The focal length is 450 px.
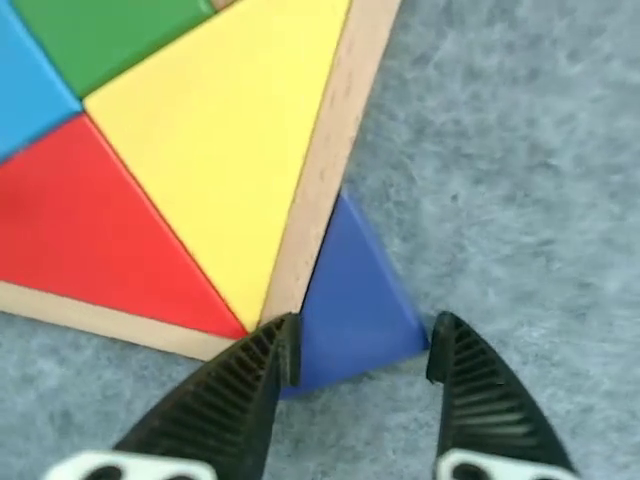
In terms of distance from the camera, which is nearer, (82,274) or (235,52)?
(235,52)

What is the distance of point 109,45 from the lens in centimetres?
8.9

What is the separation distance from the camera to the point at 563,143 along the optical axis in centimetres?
10.3

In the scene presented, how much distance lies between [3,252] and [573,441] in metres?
0.167

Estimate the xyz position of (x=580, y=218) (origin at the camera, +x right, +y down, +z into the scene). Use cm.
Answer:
(6.0, -0.5, 11.0)

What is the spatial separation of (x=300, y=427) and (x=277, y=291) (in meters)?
0.052

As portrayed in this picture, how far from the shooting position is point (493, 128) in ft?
0.334

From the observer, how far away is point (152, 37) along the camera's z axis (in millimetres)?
88

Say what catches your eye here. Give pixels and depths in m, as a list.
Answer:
- dark blue triangle (353, 297): 0.116 m

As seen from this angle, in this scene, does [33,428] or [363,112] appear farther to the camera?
[33,428]

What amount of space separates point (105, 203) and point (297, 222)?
1.72 inches

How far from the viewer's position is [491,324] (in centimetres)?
12.2

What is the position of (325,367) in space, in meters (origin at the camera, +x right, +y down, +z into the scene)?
(-0.002, 0.035, 0.125)

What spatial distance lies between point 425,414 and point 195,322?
2.87 inches

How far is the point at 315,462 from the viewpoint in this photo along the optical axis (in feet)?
0.471

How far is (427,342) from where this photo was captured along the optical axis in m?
0.123

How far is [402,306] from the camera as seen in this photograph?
117 mm
